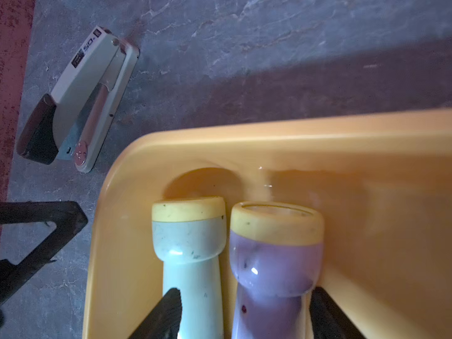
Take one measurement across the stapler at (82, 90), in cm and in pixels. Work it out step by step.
True span ~ 14.0 cm
Edge pixels: (52, 161), (108, 29)
Span in the image = sqrt((108 - 52)**2 + (161 - 29)**2) = 143 px
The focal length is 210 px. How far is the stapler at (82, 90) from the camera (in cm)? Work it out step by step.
Distance from the camera = focal length * true span / span in the image = 210 * 14.0 / 143 = 20.6 cm
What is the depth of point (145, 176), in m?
0.123
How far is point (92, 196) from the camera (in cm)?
25.1
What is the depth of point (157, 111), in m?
0.200
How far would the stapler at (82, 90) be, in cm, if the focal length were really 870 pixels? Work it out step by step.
Distance from the camera = focal length * true span / span in the image = 870 * 14.0 / 143 = 85.2 cm
